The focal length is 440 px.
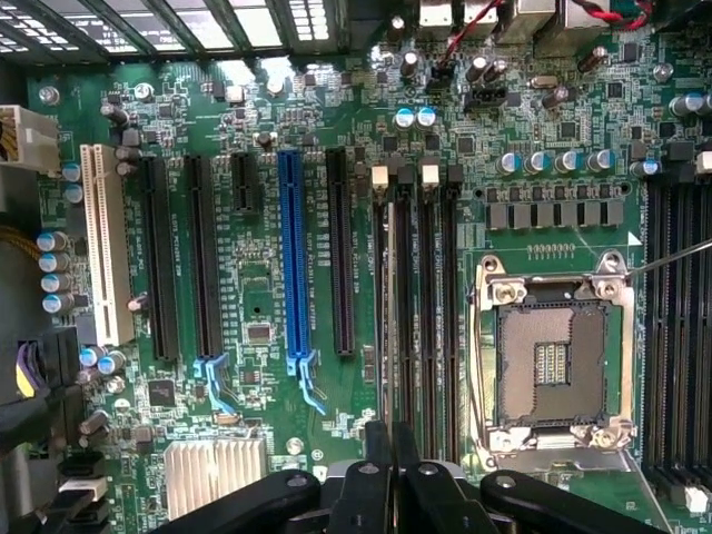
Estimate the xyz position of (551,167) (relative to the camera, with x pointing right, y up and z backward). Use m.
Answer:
(0.088, 0.047, -0.196)

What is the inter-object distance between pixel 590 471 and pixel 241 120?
233mm

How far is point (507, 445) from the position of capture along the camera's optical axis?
204 mm

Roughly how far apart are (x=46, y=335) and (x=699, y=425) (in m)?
0.300

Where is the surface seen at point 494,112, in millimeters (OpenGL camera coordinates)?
(62, 71, -195)

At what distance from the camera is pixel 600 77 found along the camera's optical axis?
193 mm

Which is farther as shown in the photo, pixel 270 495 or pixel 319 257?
pixel 319 257

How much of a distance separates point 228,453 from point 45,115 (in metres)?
0.174

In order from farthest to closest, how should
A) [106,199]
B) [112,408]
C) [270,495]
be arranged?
[112,408]
[106,199]
[270,495]

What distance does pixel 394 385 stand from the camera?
203 millimetres

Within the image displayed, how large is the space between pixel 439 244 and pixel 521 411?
0.088 m

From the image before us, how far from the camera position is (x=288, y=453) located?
209 millimetres

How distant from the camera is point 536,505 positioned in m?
0.084

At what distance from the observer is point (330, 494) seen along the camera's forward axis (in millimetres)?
95

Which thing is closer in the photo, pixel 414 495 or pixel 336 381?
pixel 414 495

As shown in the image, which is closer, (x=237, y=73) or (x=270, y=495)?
(x=270, y=495)

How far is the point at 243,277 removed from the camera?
0.202m

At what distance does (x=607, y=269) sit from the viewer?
200mm

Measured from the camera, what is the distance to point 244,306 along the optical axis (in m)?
0.203

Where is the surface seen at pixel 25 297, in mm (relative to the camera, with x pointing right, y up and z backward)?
(-147, -11, -193)

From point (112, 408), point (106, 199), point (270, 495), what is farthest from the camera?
point (112, 408)

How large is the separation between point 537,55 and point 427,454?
18.8 cm

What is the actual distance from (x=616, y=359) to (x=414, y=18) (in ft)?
0.590
